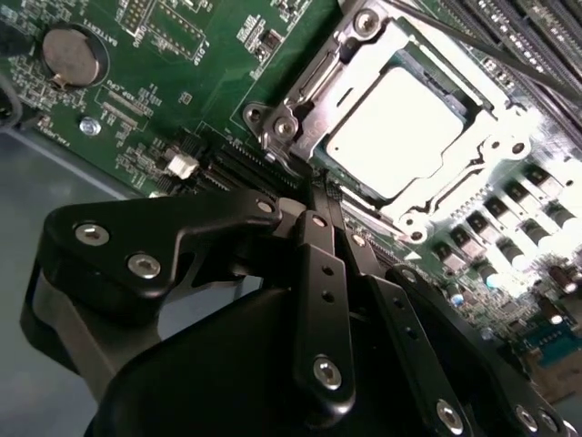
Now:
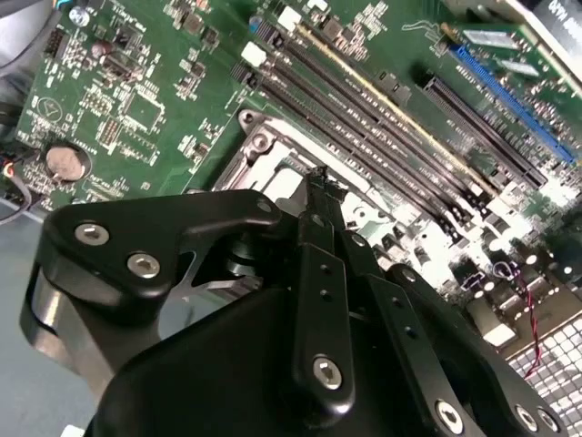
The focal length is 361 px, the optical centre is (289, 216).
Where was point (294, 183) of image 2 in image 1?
[408, 91]
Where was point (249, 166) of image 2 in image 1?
[343, 63]
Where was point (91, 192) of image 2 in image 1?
[107, 107]
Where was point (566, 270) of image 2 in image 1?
out of view
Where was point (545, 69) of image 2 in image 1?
out of view
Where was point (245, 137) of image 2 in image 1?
[340, 18]
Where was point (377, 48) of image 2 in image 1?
out of view
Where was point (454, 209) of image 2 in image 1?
out of view
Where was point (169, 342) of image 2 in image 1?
on the gripper
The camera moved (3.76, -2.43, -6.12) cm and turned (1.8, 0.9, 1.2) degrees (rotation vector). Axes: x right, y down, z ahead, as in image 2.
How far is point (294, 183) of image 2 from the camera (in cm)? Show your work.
Match in image 1: (408, 91)
Lens distortion: small
With the camera's turn undone = (408, 91) rotated by (-1.8, -0.9, -1.2) degrees = (398, 102)
Shift in x = 398 − 294 = 104 px
Pixels from centre = 398 − 289 = 109 px
Depth = (focal length × move right − pixels from centre × move ahead) / shift = (361 × 3.76 − 109 × (-6.12)) / 104 = (1357.36 − (-667.08)) / 104 = 2024.44 / 104 = 19.5 cm
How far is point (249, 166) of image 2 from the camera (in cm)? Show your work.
Match in image 1: (343, 63)
Lens distortion: small
With the camera's turn undone = (343, 63) rotated by (-1.8, -0.9, -1.2) degrees = (334, 75)
Shift in y = 75 − 166 = -91 px
Pixels from centre = 75 − 216 = -141 px
Depth = (focal length × move down − pixels from centre × move ahead) / shift = (361 × (-2.43) − (-141) × (-6.12)) / (-91) = (-877.23 − 862.92) / (-91) = -1740.15 / (-91) = 19.1 cm
